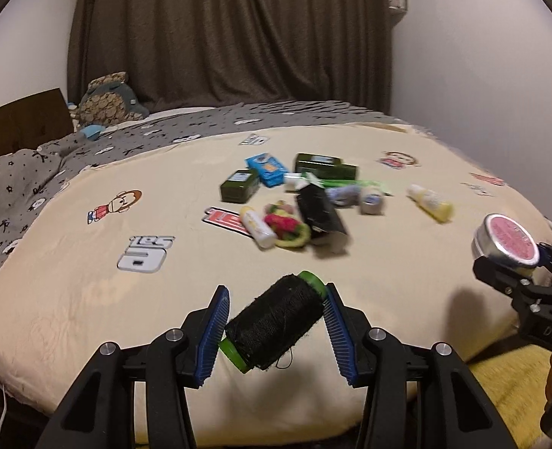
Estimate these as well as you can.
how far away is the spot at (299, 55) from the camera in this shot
1.349 m

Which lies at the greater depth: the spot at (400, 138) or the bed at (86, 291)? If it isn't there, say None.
the spot at (400, 138)

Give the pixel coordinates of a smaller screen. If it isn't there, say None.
None

